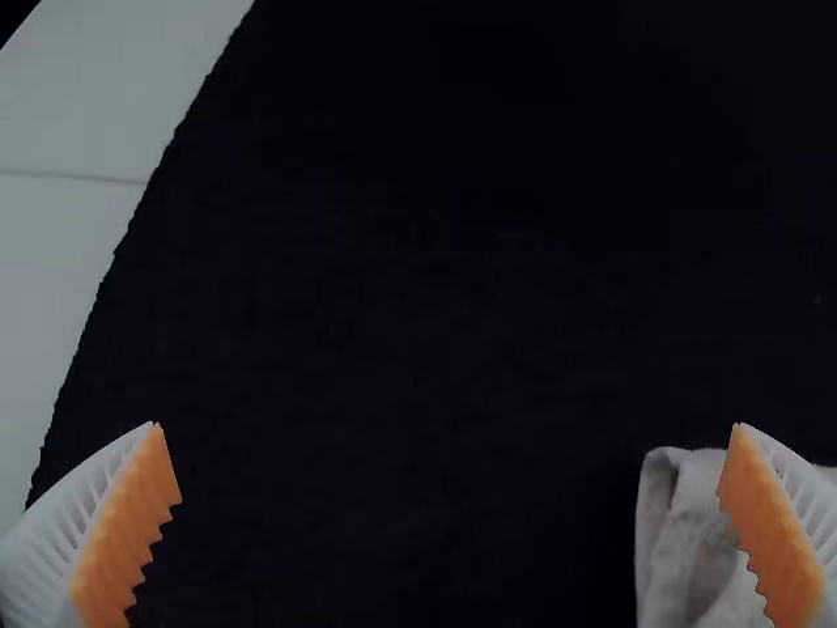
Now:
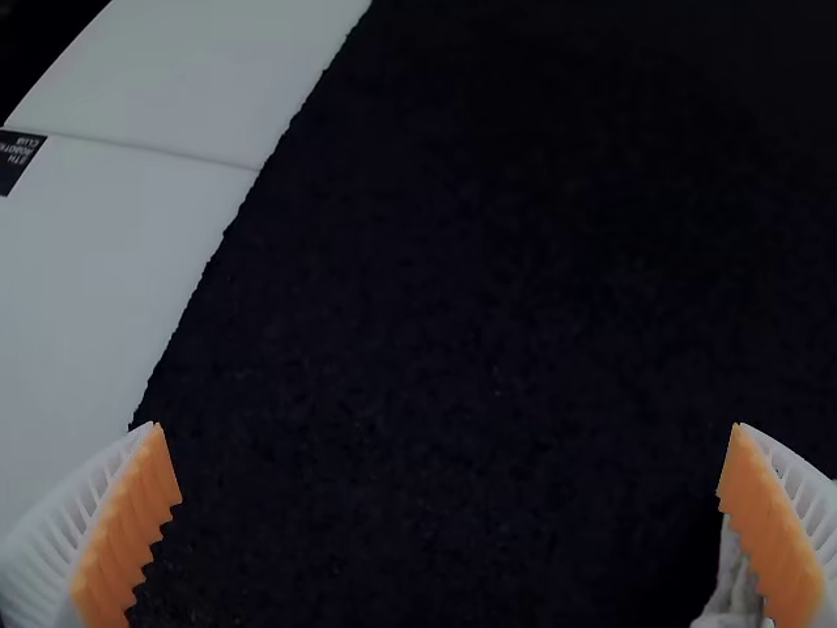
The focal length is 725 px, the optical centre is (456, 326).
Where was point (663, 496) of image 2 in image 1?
[570, 477]
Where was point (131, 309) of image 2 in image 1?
[39, 337]
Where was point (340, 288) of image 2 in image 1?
[226, 295]
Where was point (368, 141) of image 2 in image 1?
[250, 143]
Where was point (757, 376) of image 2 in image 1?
[668, 341]
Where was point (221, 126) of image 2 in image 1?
[114, 144]
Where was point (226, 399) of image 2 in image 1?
[126, 417]
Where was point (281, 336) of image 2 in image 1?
[173, 350]
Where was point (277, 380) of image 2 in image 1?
[171, 393]
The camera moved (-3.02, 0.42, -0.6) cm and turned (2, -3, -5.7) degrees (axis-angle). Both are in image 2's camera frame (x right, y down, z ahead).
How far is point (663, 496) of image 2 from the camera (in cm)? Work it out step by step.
Match in image 1: (570, 477)
Lens distortion: too large to triangulate
Estimated depth: about 26.0 cm
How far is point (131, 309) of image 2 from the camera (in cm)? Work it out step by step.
Match in image 1: (39, 337)
Lens distortion: too large to triangulate
Estimated depth: about 29.2 cm
